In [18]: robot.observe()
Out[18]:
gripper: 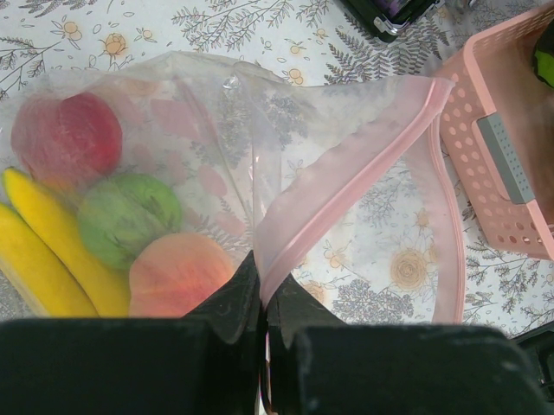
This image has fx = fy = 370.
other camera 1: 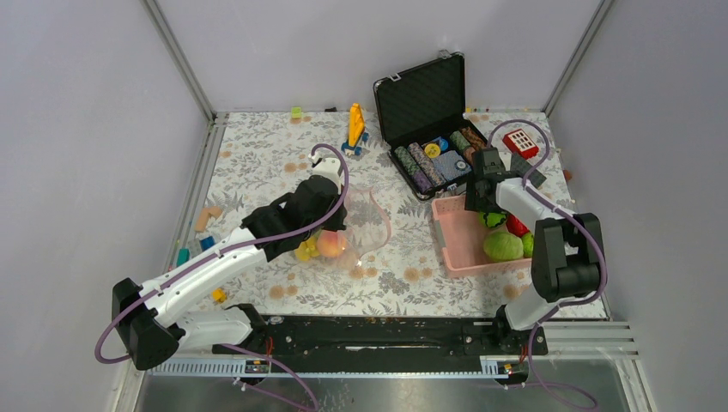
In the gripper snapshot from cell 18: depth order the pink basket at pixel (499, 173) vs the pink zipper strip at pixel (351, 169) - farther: the pink basket
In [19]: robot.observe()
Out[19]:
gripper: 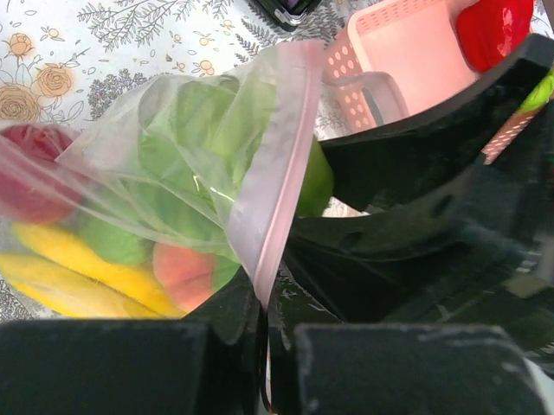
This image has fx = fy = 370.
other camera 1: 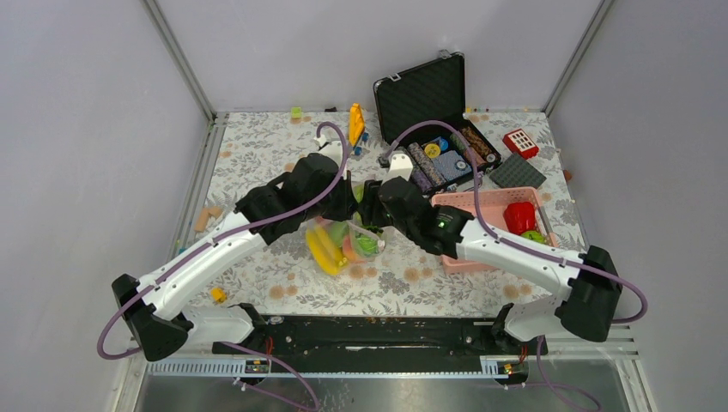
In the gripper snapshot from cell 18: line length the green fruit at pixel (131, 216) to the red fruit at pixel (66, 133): 0.076 m
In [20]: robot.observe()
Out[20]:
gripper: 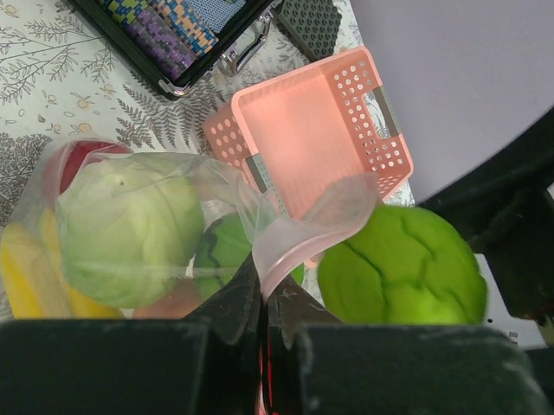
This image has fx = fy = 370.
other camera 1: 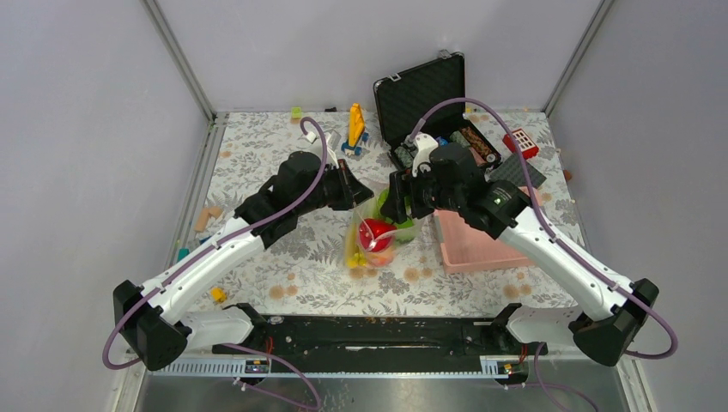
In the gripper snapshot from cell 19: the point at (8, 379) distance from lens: 0.030 m
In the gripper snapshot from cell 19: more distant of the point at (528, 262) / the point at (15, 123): the point at (15, 123)
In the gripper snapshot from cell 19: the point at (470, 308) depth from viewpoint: 0.095 m
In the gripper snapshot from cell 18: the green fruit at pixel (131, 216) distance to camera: 0.256 m
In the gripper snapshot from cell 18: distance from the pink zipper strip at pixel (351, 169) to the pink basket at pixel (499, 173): 0.277 m
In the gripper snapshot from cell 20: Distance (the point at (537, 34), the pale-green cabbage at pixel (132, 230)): 0.655 m
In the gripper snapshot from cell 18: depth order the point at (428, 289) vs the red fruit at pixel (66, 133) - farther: the point at (428, 289)
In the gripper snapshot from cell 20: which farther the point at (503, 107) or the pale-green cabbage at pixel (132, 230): the point at (503, 107)
